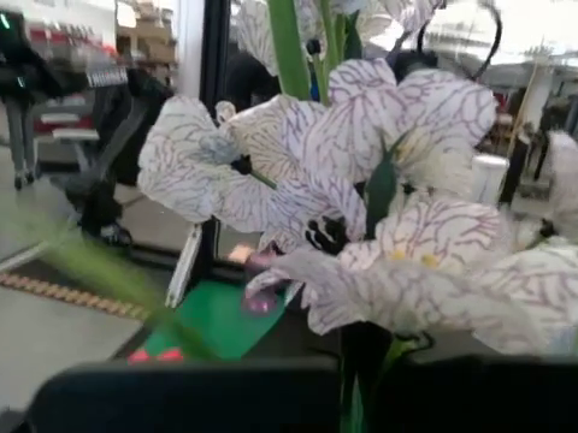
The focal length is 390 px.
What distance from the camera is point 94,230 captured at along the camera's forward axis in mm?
817

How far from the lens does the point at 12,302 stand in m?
2.109

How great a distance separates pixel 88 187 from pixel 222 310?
0.368 m

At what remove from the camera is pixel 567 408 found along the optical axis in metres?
0.035

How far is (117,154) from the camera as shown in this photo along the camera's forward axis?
0.823 metres

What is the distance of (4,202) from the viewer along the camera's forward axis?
326.8cm

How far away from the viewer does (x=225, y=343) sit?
1.975 feet

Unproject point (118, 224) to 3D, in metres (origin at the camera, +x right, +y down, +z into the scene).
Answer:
(-0.366, 0.017, 0.847)

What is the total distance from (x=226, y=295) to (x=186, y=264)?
0.314 ft

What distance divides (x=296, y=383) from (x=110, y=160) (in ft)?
2.848

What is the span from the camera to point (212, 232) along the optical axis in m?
0.756

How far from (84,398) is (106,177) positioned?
840mm

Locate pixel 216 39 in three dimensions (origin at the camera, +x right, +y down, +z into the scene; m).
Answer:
(-0.117, -0.286, 0.629)

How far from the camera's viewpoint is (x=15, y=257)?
2.525 meters

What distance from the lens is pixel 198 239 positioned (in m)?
0.735

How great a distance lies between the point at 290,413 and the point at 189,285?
2.402ft

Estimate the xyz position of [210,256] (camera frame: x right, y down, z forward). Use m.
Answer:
(-0.154, 0.079, 0.772)

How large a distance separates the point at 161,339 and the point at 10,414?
0.218 metres
